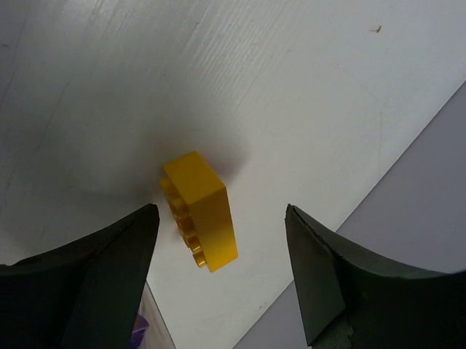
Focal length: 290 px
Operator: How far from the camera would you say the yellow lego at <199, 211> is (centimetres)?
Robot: Roughly 12.7 cm
